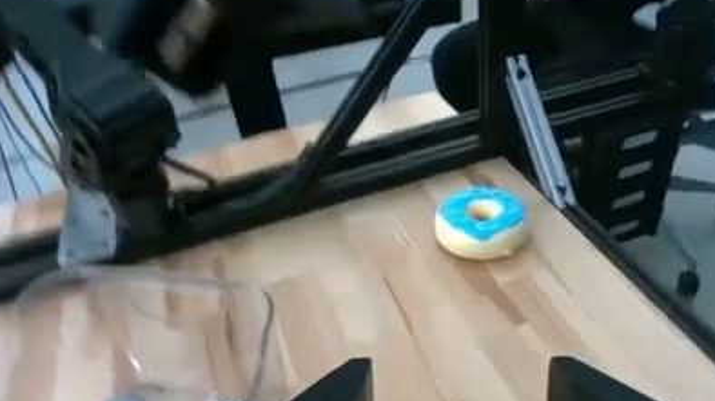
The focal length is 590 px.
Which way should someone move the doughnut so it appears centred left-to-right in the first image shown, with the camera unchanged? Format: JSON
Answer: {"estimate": "left"}
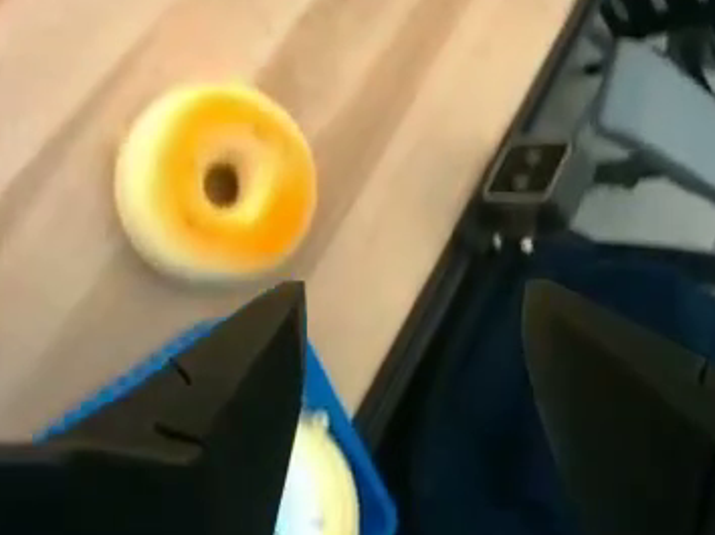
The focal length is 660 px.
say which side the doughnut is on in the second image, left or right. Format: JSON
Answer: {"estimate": "left"}
